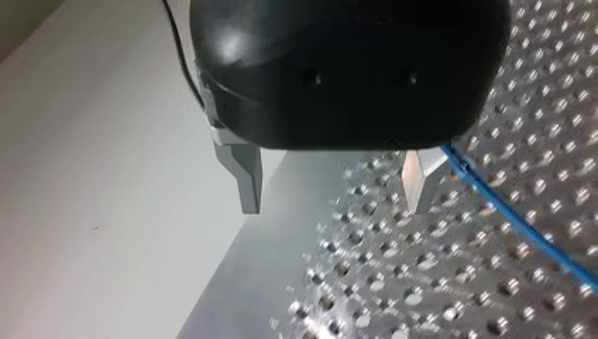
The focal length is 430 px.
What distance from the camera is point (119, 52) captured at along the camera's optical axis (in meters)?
1.732

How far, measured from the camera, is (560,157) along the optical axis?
240 millimetres

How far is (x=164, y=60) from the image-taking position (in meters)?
1.616

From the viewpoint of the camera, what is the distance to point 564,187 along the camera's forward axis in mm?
230

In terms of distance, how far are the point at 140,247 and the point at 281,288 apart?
1.010 m

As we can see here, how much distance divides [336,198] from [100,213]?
1.167 m

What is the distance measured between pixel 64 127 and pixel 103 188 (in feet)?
1.312

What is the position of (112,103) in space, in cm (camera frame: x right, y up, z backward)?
(-68.8, 28.4, -154.5)

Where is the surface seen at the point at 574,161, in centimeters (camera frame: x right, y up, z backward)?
(14.9, 1.2, -23.6)

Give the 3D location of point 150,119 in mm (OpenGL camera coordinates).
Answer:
(-513, 212, -1435)

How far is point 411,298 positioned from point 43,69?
205.4cm

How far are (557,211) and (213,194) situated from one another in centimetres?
102.8

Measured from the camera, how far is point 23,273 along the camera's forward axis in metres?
1.206

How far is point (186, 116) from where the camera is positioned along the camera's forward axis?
1391 millimetres

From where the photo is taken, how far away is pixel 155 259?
44.04 inches

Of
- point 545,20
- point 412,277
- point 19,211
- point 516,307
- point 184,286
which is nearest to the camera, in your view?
point 516,307

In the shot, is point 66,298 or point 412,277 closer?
point 412,277

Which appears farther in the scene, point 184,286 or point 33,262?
point 33,262

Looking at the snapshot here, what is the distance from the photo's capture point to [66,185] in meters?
1.360

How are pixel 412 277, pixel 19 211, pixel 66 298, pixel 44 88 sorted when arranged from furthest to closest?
1. pixel 44 88
2. pixel 19 211
3. pixel 66 298
4. pixel 412 277

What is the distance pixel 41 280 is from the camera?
3.868 feet

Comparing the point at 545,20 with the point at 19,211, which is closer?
the point at 545,20

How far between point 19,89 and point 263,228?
1.946 meters
